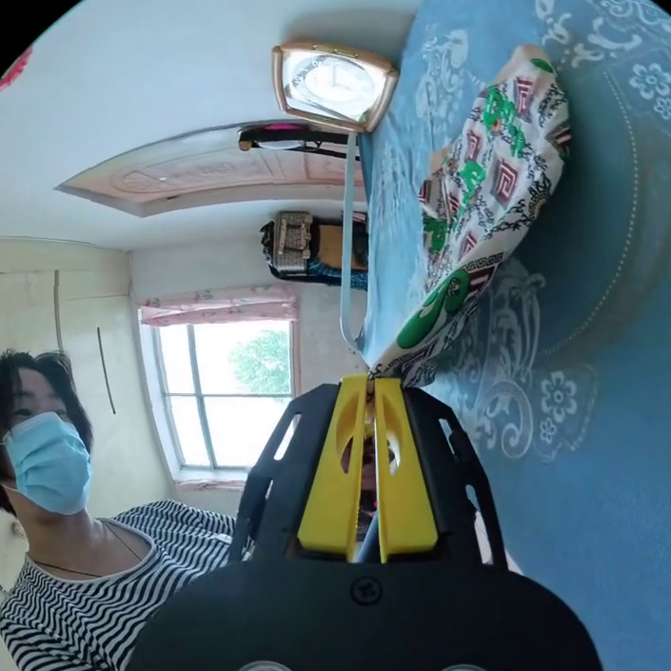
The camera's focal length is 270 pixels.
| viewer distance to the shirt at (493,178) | 29 cm |
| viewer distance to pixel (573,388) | 18 cm |
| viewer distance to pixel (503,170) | 27 cm |
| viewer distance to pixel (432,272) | 49 cm |
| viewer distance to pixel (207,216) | 296 cm |
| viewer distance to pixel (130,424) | 369 cm |
